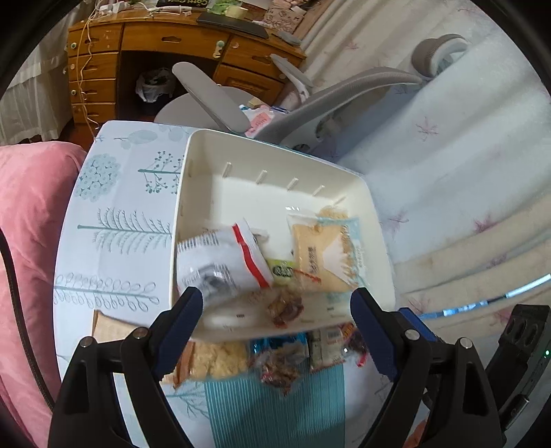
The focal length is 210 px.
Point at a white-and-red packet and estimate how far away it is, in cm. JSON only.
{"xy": [224, 261], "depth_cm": 17.4}
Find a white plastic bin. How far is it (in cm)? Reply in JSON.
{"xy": [271, 154], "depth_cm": 29.9}
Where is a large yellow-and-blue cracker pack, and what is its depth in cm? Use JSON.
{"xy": [323, 251], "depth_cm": 30.7}
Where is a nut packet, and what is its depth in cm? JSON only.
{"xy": [279, 370], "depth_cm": 23.0}
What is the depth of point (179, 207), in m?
0.202
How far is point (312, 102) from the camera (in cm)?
34.7
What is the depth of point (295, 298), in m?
0.264
